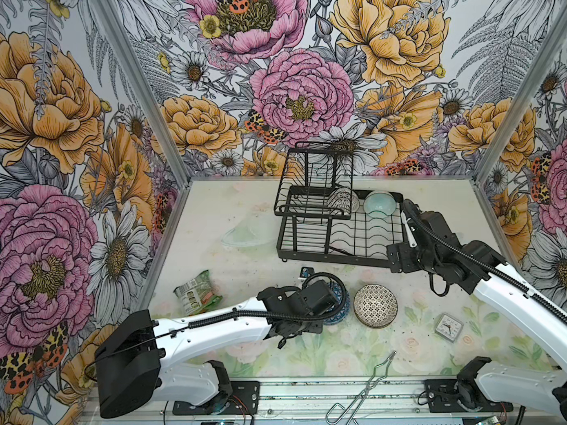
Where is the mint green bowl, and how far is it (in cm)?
(373, 205), 109.5 cm
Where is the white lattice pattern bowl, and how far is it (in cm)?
(349, 202), 83.3 cm
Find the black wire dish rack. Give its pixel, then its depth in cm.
(318, 210), 87.0 cm
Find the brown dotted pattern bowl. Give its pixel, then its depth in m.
(376, 306), 0.876 m
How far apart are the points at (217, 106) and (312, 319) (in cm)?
75.2
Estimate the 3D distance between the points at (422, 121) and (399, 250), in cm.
58.4
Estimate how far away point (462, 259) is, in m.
0.519
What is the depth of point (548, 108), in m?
0.913
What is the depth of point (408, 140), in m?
1.136
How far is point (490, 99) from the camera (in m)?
1.023
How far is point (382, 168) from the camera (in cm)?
125.2
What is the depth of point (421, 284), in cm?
96.5
